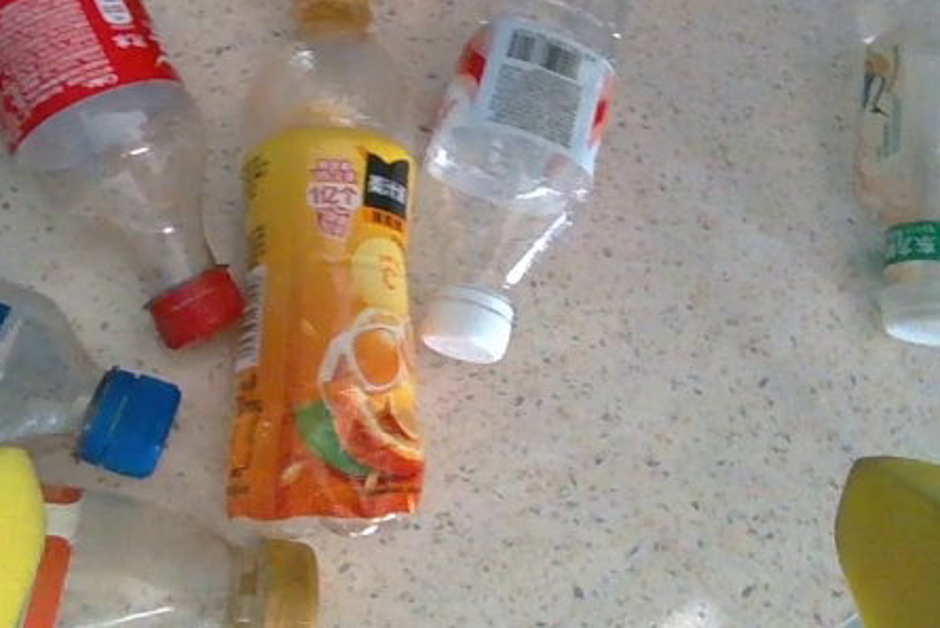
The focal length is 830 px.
To separate the small bottle at (938, 138) from the gripper, is it good advice to move the small bottle at (938, 138) toward the camera image's right? Return JSON.
Answer: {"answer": "yes"}
A horizontal line sweeps up the photo from the bottom edge. Which of the green-and-white label at (919, 239) or the small bottle at (938, 138) does it touch first? Return JSON.
Answer: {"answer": "the green-and-white label"}
The green-and-white label at (919, 239) sits toward which compass direction, east or west, if this photo was taken with the camera level and looking north? Return JSON.
Answer: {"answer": "east"}
